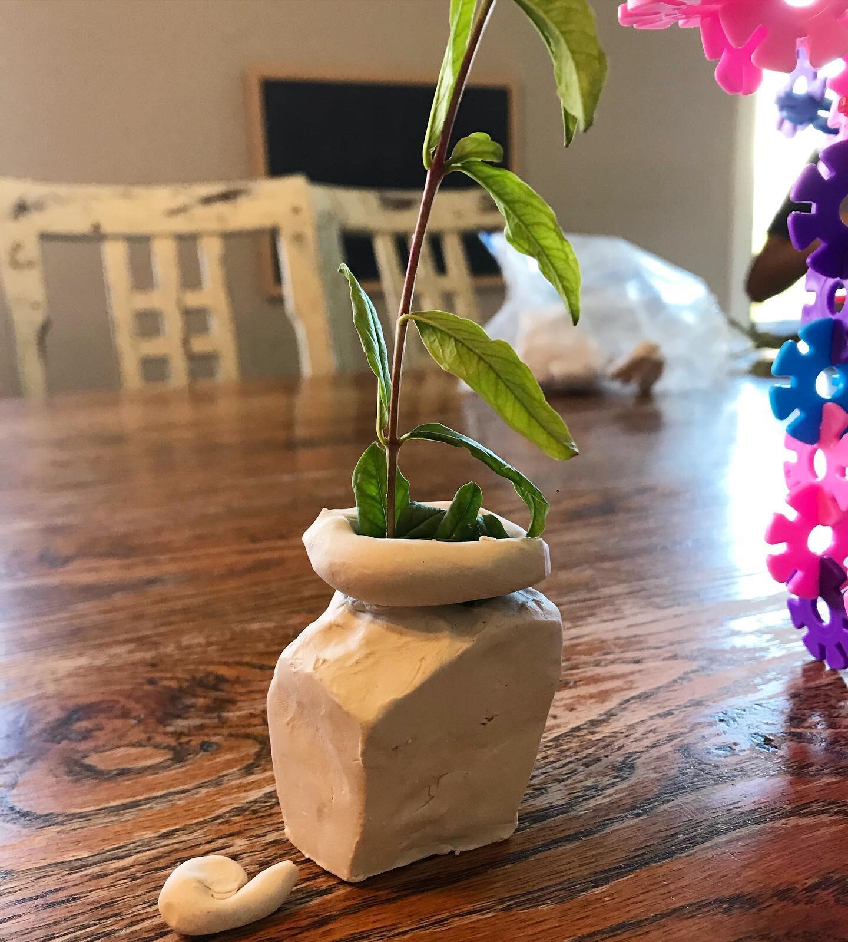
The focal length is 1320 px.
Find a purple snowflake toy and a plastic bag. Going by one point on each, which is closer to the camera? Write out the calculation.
Purple snowflake toy: at (804, 100), depth ≈ 46.0 cm
Plastic bag: at (613, 319), depth ≈ 136.2 cm
Depths: 46.0 < 136.2
Answer: purple snowflake toy
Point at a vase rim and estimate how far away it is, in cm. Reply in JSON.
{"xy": [421, 564], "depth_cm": 34.7}
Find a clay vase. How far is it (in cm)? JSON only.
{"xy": [412, 697], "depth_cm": 34.8}
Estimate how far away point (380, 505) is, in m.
0.374
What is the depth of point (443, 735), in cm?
35.9
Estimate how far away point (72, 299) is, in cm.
196.2
